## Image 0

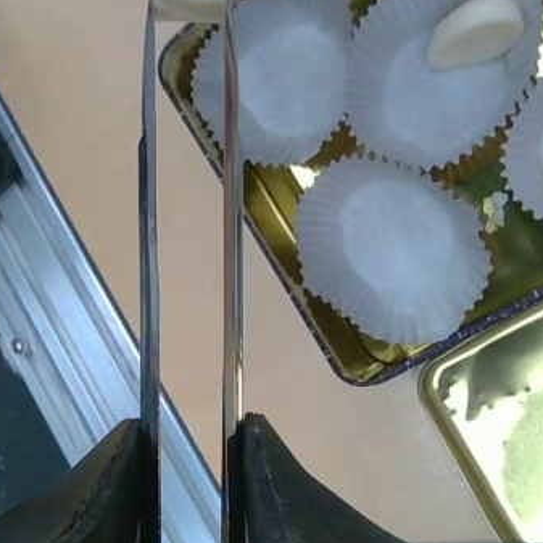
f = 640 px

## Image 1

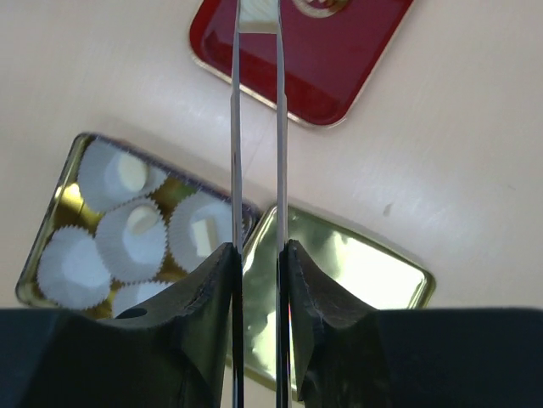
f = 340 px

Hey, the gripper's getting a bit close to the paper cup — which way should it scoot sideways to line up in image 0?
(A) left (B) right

B

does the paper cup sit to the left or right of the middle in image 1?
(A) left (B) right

A

